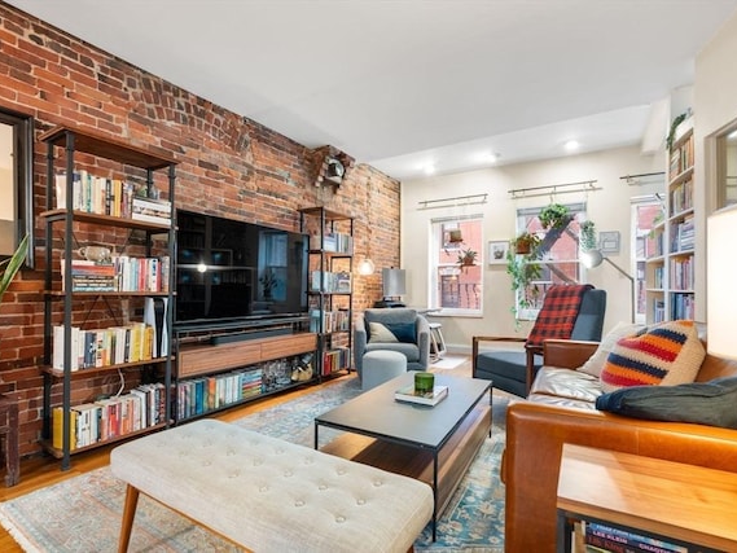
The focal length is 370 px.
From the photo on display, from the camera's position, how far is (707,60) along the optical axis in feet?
8.19

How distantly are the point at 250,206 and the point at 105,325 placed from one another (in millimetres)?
1609

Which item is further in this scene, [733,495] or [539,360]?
[539,360]

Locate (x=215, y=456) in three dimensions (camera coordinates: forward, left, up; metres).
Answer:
(1.33, 0.54, -0.64)

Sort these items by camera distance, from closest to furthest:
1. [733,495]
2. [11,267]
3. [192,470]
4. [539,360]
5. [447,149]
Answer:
1. [733,495]
2. [192,470]
3. [11,267]
4. [539,360]
5. [447,149]

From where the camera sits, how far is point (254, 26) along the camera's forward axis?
7.54ft

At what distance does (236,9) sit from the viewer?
7.08 ft

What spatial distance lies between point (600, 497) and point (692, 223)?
3007mm

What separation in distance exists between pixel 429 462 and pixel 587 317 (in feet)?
6.90

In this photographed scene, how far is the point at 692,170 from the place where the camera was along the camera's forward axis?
290cm

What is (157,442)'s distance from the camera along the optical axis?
4.75 ft

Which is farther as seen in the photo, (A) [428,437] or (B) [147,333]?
(B) [147,333]

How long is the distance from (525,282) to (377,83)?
137 inches

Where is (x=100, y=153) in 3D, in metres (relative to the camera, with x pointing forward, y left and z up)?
(2.46, 1.76, 0.81)

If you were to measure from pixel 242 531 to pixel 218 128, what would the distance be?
127 inches

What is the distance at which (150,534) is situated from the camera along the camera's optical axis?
5.04 ft

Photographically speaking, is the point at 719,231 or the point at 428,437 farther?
the point at 428,437

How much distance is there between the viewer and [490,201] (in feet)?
18.3

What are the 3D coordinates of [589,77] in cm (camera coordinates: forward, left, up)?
(284, -169, 152)

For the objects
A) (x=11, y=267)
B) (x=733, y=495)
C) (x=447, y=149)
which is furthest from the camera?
(x=447, y=149)

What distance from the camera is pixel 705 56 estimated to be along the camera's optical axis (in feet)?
8.24

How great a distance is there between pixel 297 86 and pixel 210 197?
3.92 feet

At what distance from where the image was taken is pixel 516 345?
5.37 meters
